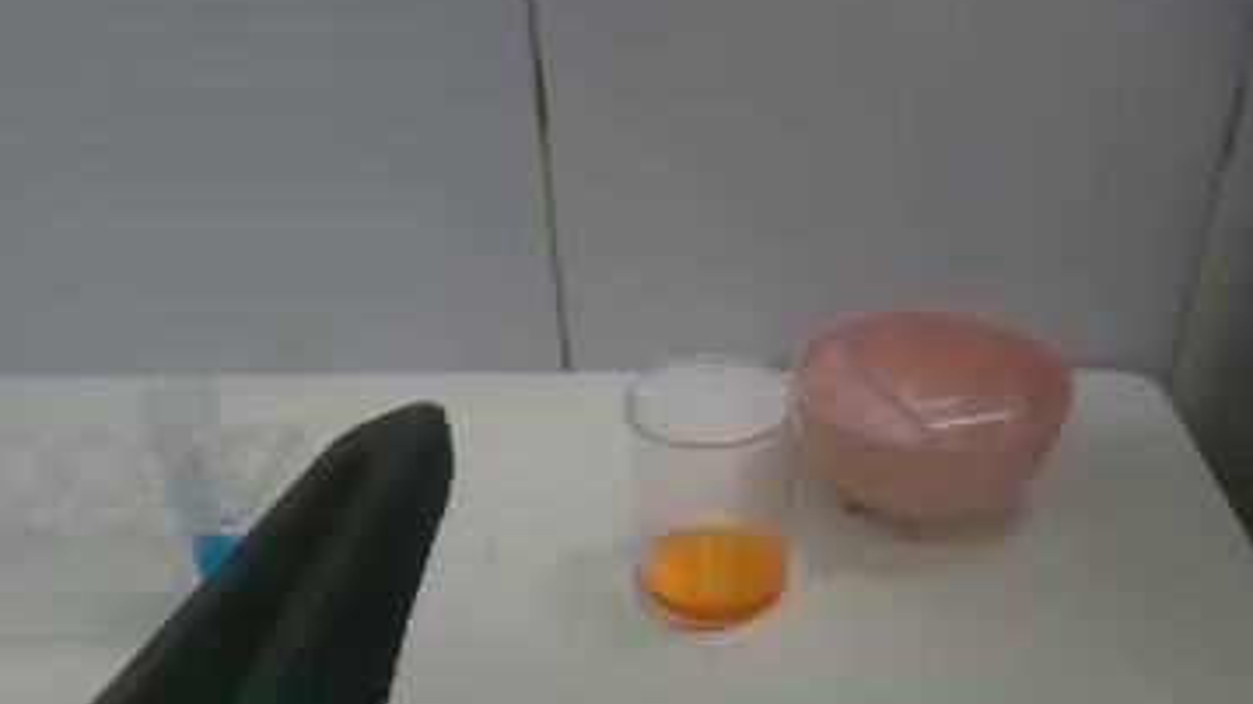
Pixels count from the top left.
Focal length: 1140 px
Prompt: What's the actual width across the pink bowl? Answer in a sentence.
Response: The true width of the pink bowl is 0.140 m.

Prompt: Estimate the distance from the camera to the pink bowl. Answer in a sentence.
Response: The photo places the pink bowl at a depth of 0.664 m.

